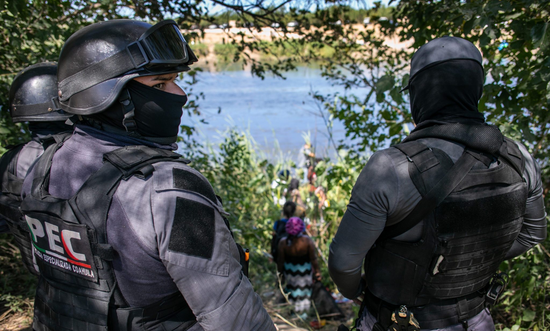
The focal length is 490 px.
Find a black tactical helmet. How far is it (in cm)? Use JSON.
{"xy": [116, 62], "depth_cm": 89.0}
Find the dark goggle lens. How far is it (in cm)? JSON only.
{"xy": [166, 43], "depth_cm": 94.7}
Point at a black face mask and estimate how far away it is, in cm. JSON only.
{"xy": [148, 112], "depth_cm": 91.5}
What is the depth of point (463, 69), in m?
1.043
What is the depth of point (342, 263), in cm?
106.4
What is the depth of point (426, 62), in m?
1.076
